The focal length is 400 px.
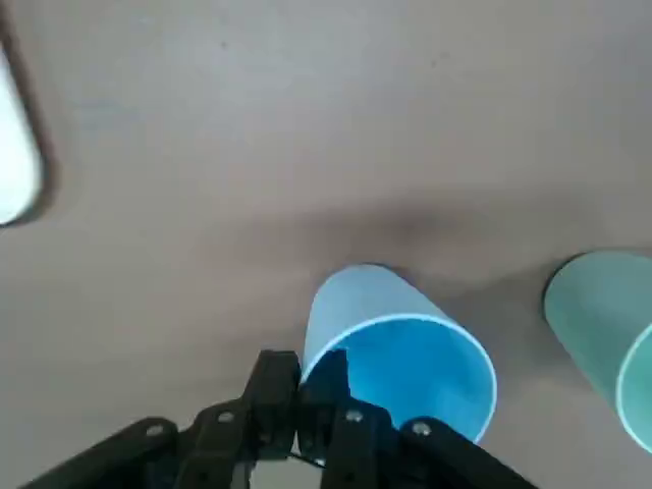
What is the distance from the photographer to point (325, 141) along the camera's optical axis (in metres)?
0.210

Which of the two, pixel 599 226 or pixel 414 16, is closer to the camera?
pixel 414 16

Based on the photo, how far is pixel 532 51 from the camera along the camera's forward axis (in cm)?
19.4

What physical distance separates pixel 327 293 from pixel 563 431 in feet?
0.612

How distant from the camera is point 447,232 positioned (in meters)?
0.220

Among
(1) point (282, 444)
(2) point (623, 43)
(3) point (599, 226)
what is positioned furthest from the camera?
(3) point (599, 226)

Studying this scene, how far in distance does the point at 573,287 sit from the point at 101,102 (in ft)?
0.871

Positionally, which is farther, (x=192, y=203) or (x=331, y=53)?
(x=192, y=203)

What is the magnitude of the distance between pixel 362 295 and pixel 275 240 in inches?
2.97

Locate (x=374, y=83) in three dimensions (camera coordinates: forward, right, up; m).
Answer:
(0.201, 0.023, 0.085)

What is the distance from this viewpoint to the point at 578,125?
0.203 meters

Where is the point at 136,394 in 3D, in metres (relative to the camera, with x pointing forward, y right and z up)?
(0.256, -0.126, -0.096)

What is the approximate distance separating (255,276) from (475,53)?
16.7cm

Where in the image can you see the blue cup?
(398, 336)

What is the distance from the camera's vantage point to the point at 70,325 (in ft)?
0.801

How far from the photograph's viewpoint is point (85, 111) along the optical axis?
0.688 feet

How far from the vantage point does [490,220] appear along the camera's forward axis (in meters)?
0.218

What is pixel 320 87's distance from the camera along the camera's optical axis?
0.202 meters
